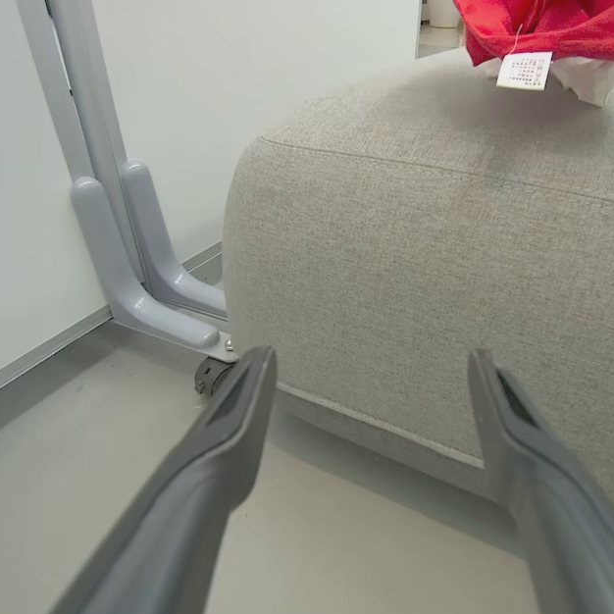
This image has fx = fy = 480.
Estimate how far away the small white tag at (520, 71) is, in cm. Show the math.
Actual span ≈ 2.6 cm
Edges: (499, 71), (548, 71)
Apparent span = 548 - 499 = 49 px
Depth = focal length * actual span / apparent span = 480 * 2.6 / 49 = 25.5 cm
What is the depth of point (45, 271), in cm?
50.4
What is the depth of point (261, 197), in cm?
36.3
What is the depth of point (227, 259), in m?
0.407
